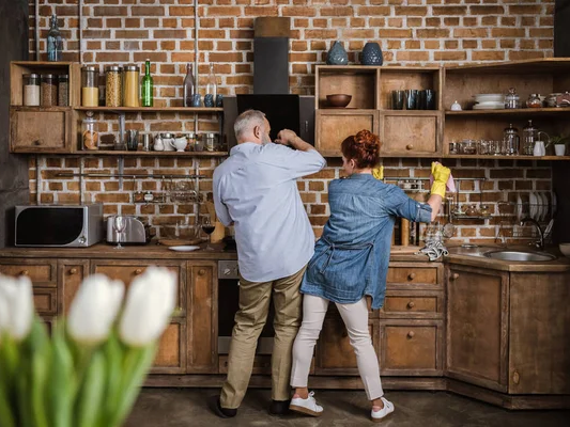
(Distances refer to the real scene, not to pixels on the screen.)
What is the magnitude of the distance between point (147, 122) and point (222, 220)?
4.56 ft

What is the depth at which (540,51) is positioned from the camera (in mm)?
4942

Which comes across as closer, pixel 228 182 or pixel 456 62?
pixel 228 182

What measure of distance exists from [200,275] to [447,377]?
1.70 meters

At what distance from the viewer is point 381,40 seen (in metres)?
4.97

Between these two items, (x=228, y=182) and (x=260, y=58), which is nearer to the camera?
(x=228, y=182)

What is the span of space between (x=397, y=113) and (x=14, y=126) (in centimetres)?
260

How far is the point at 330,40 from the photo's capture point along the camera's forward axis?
4.96 m

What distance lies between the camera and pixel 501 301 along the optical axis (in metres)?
4.10

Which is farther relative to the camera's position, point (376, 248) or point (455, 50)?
point (455, 50)

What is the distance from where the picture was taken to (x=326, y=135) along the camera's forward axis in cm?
471

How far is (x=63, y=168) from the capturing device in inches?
199

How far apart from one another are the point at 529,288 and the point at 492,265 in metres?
0.25

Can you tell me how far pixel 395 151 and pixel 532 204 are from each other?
3.40ft

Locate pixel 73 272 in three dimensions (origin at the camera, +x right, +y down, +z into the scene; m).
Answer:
(-1.35, 0.38, 4.45)

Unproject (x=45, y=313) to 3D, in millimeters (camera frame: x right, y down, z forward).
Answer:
(-1538, 642, 4469)

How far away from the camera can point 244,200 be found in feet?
12.5

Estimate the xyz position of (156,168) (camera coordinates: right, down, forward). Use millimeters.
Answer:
(-932, -330, 5060)

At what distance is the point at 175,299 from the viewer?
4.46 m

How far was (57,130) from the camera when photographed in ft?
15.6

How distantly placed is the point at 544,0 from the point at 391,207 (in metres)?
2.20
